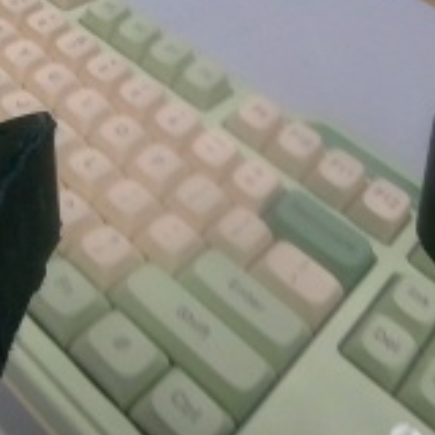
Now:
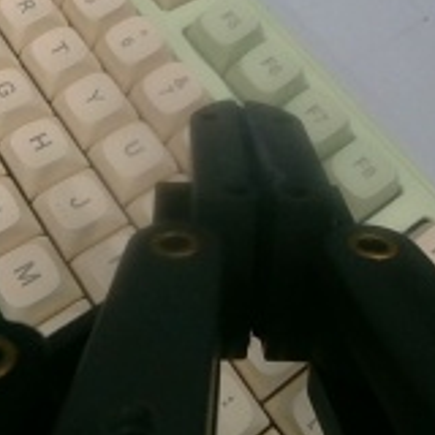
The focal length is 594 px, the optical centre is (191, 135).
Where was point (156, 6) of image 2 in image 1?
[57, 9]
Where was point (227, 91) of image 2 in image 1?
[110, 47]
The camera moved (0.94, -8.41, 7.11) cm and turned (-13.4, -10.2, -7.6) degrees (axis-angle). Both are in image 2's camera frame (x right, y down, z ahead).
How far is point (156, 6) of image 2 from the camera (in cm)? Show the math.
Match in image 1: (57, 9)
Lens distortion: small
Without the rotation = (57, 9) rotated by (13.4, 10.2, 7.6) degrees = (187, -153)
Disparity in y = -153 - 6 = -159 px
Pixels from centre = -153 - 135 = -288 px
Depth = (focal length * move down - pixels from centre * move ahead) / disparity = (594 * (-8.41) - (-288) * 7.11) / (-159) = (-4995.54 - (-2047.68)) / (-159) = -2947.86 / (-159) = 18.5 cm
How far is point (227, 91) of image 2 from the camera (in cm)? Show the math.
Match in image 1: (110, 47)
Lens distortion: small
Without the rotation = (110, 47) rotated by (13.4, 10.2, 7.6) degrees = (237, -105)
Disparity in y = -105 - 91 = -196 px
Pixels from centre = -105 - 135 = -240 px
Depth = (focal length * move down - pixels from centre * move ahead) / disparity = (594 * (-8.41) - (-240) * 7.11) / (-196) = (-4995.54 - (-1706.4)) / (-196) = -3289.14 / (-196) = 16.8 cm
